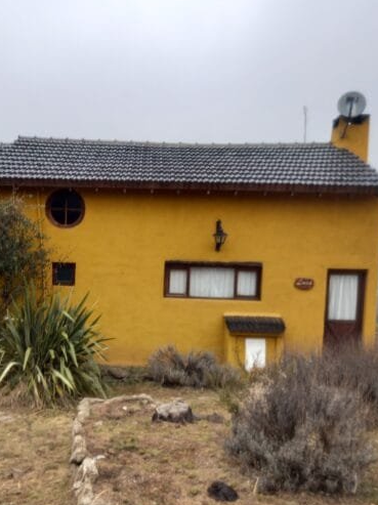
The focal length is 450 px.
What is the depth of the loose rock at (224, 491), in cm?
371.7
